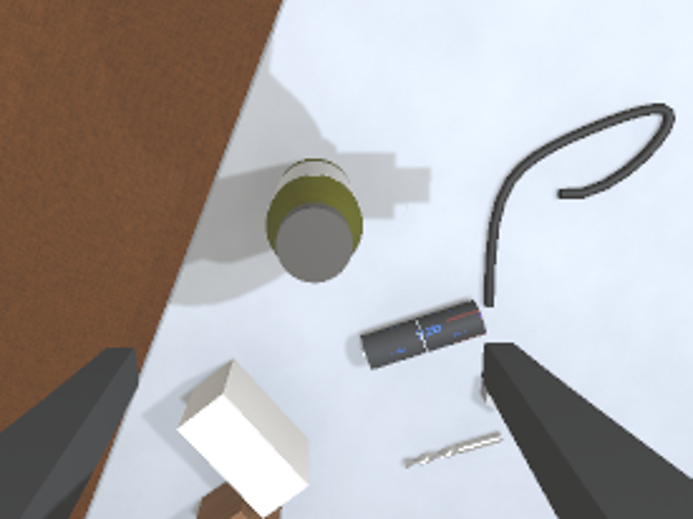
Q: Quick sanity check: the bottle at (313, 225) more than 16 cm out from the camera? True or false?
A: true
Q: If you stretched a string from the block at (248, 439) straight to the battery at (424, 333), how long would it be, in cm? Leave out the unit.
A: 11.4
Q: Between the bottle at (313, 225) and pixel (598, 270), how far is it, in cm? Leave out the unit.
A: 21.2
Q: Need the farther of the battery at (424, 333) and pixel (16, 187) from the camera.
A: pixel (16, 187)
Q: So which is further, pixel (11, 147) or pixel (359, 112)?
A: pixel (11, 147)
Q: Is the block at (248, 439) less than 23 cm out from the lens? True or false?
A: false
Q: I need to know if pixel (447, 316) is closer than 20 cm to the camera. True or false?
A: false
